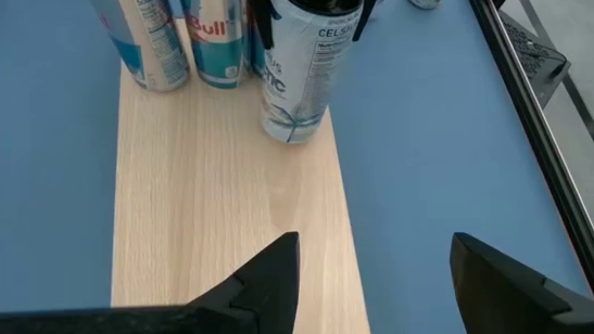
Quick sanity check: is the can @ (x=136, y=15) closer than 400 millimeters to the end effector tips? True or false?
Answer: true
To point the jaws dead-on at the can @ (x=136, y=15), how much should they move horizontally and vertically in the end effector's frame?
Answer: 161 millimeters to the left / 84 millimeters up
